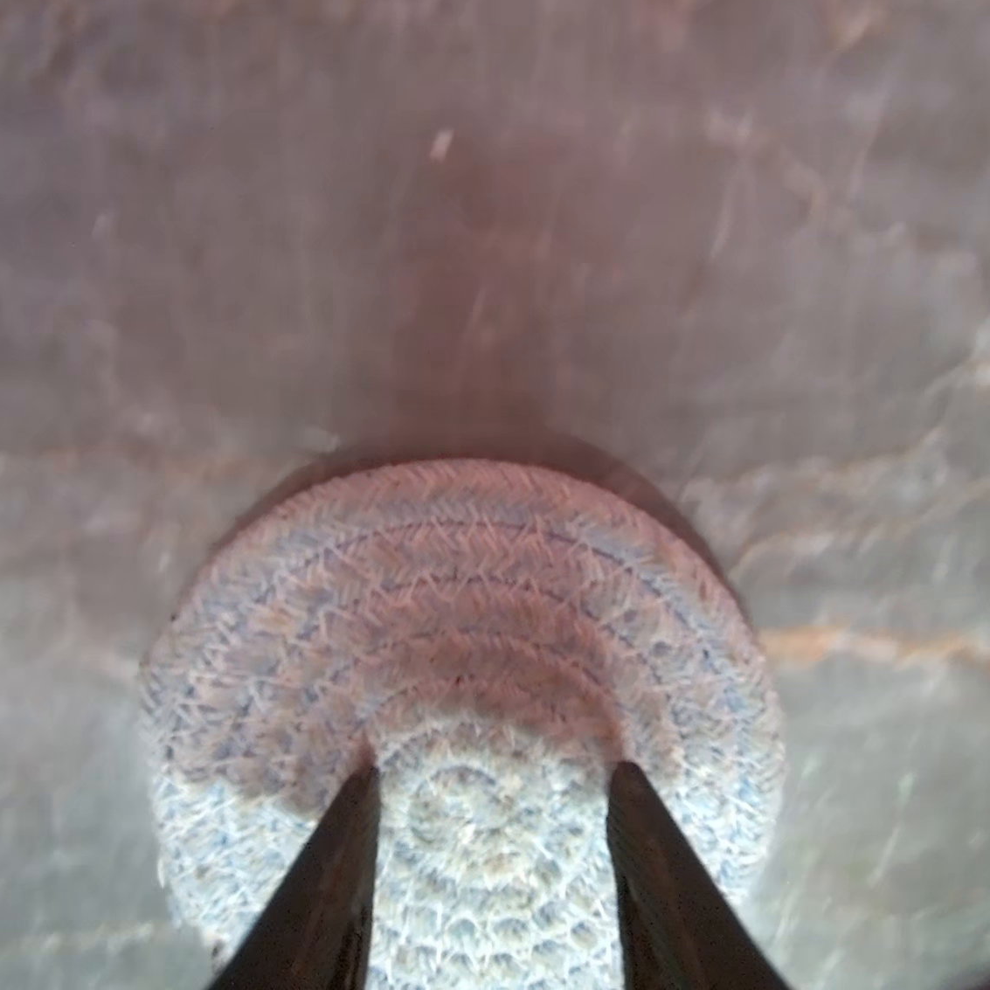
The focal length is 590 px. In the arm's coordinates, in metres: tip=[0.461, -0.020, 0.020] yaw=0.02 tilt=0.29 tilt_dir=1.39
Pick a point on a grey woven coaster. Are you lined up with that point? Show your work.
Grey woven coaster: pixel (459, 633)
Where the gripper would land: (489, 797)
Offset right in the picture ≈ -0.004 m
Offset up in the picture ≈ 0.026 m
Picture right, in the arm's axes = (cos(yaw), sin(yaw)) = (cos(0.02), sin(0.02)) = (1.000, 0.020)
Picture up, in the arm's axes = (-sin(yaw), cos(yaw)) = (-0.020, 1.000)
Move = offset right · picture right + offset up · picture up = -0.004 · (1.000, 0.020) + 0.026 · (-0.020, 1.000) = (-0.005, 0.026) m
New position = tip + move = (0.461, -0.020) + (-0.005, 0.026) = (0.456, 0.006) m
Length of the move = √((-0.005)² + 0.026²) = 0.026 m
Lined up (within 0.02 m)? 0.026 ≥ 0.02, so no
